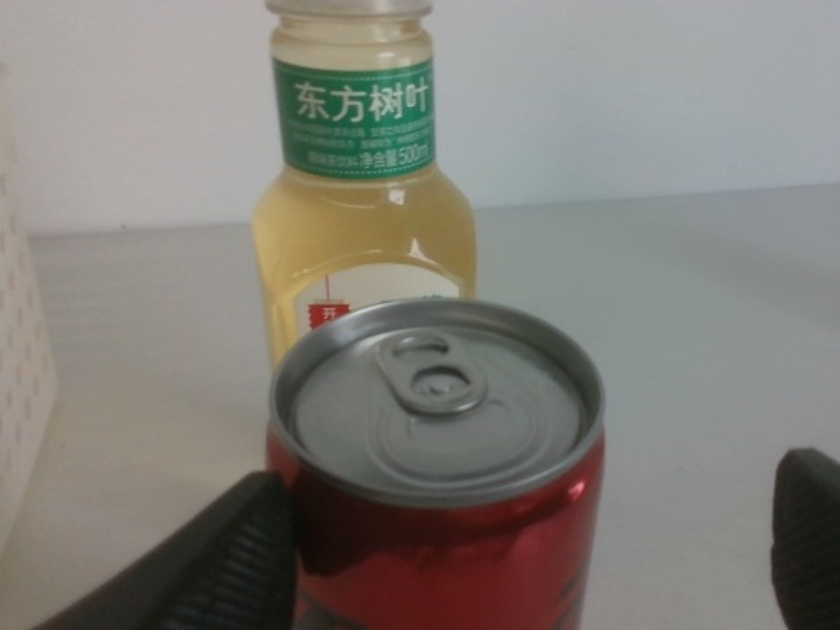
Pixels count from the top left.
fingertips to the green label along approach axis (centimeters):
10
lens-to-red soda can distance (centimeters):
12
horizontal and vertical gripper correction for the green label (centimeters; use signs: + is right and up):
-4, 5
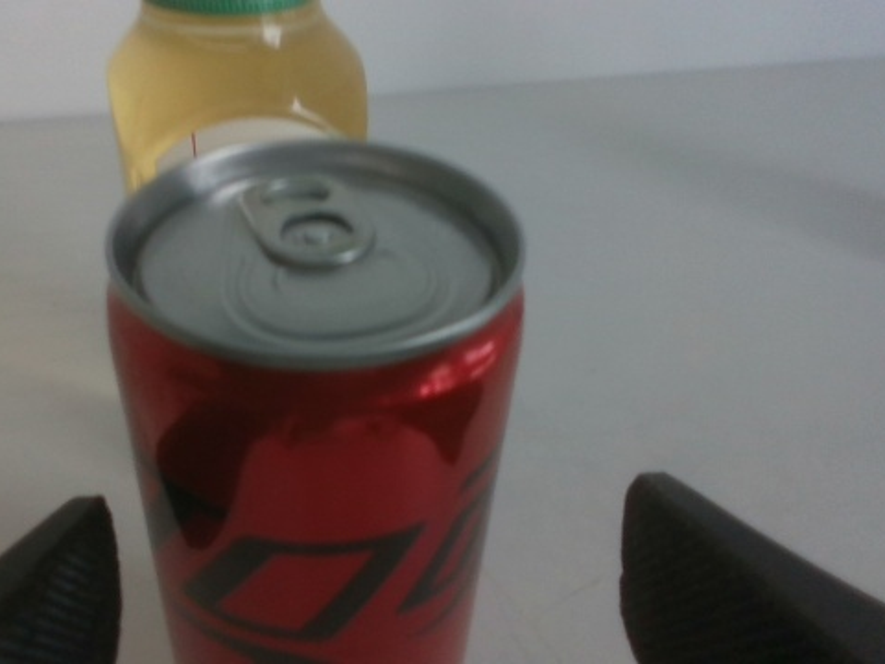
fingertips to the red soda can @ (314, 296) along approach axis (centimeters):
3
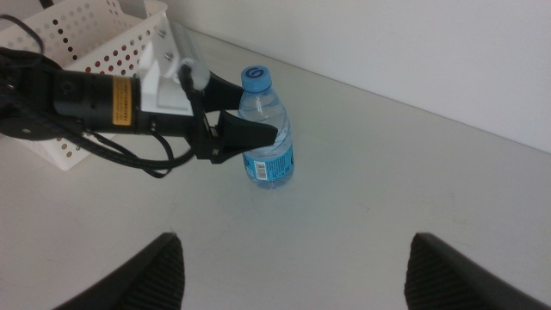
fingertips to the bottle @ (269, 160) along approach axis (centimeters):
34
